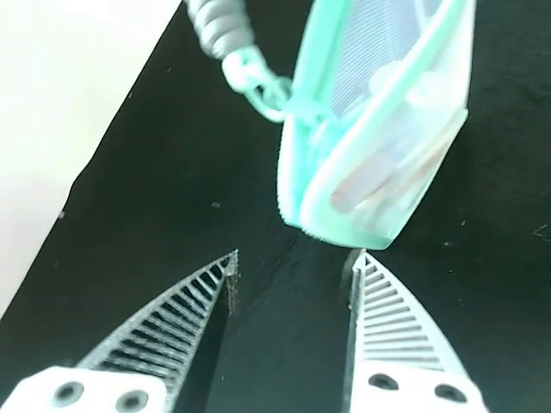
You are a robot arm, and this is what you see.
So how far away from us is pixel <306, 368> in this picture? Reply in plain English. Depth: 33.2 cm.
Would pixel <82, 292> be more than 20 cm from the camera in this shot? Yes
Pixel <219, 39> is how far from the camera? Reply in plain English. 13.4 cm.
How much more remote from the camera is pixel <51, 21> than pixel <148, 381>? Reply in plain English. Looks like 32.0 cm.
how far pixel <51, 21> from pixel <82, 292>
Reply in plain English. They're about 30.8 cm apart.
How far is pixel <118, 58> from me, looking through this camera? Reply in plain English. 46.4 cm, roughly.
